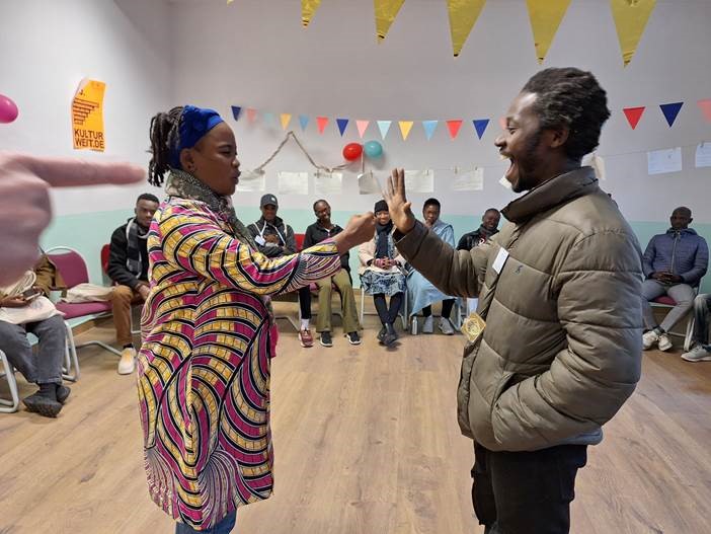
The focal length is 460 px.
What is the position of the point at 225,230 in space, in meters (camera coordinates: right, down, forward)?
(-0.35, -0.10, 1.24)

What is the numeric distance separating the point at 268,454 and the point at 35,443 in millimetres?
1789

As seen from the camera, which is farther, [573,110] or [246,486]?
[246,486]

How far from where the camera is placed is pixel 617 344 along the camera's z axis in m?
0.94

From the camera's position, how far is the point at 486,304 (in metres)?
1.22

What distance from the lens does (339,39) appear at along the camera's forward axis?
214 inches

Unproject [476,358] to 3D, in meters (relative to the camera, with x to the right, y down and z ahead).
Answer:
(0.31, 0.24, 1.20)

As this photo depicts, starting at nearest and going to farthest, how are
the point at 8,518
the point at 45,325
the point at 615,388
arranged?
the point at 615,388
the point at 8,518
the point at 45,325

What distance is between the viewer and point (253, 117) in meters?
5.66

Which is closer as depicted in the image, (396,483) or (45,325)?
(396,483)

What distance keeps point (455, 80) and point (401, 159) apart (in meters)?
1.09

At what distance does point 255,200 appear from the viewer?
5855 mm

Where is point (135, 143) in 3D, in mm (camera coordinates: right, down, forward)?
(-2307, -1294, 4852)

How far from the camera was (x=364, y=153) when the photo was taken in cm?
565

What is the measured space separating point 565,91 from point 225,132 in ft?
2.73

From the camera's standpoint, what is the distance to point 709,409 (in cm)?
299

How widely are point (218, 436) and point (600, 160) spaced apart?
5.19 meters

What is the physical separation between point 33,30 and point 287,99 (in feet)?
8.84

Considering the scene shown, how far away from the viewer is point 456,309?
191 inches

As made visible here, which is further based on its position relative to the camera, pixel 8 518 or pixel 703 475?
pixel 703 475

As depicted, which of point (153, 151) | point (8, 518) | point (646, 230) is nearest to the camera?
point (153, 151)

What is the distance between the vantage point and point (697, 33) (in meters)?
4.89

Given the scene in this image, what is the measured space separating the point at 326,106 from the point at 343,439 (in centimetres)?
423
